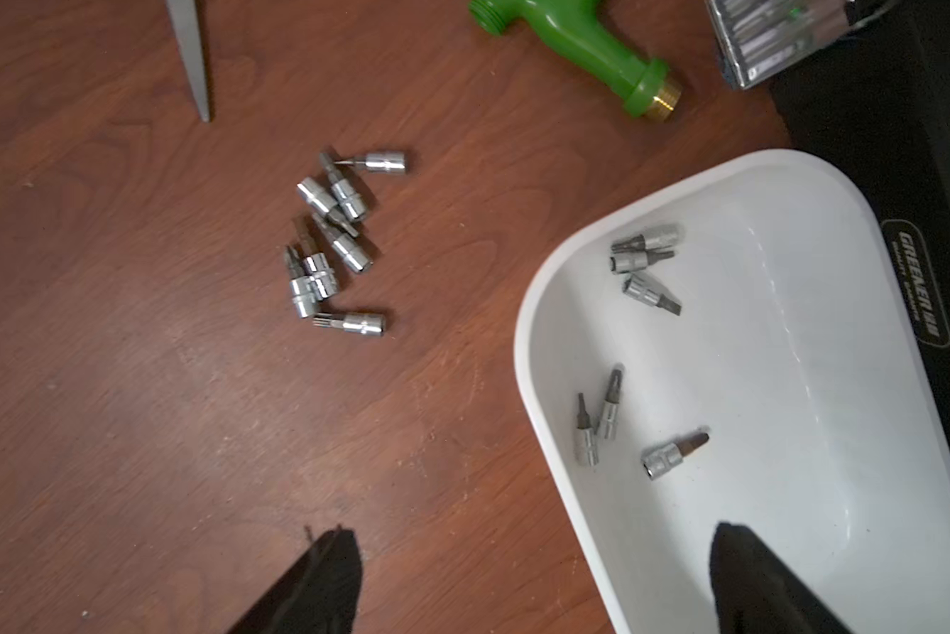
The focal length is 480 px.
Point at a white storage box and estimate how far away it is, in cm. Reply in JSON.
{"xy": [801, 399], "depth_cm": 26.8}
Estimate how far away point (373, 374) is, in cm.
23.9
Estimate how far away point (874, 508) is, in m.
0.26
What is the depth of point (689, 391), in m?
0.26
